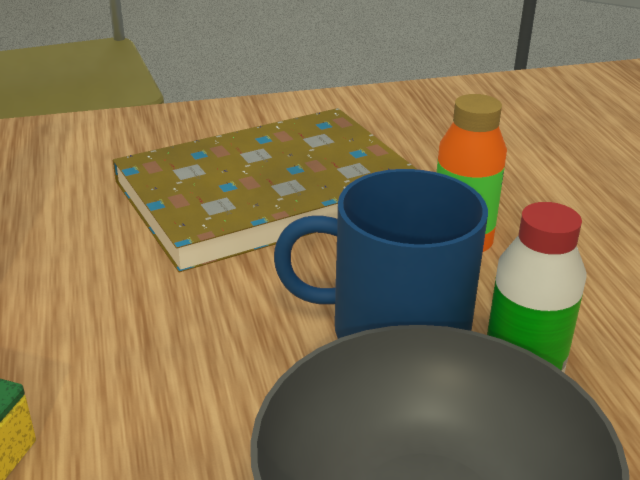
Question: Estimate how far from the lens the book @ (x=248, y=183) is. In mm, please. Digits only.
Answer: 634

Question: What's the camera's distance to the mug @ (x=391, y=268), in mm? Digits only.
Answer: 458

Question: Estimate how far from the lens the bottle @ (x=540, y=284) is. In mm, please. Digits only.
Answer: 440

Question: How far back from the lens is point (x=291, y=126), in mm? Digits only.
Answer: 712

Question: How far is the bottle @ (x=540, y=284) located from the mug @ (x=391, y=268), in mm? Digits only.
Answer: 77

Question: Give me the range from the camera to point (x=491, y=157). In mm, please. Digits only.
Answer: 557

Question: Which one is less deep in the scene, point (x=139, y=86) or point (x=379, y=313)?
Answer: point (x=379, y=313)

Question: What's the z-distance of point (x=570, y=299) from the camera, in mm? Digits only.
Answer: 445

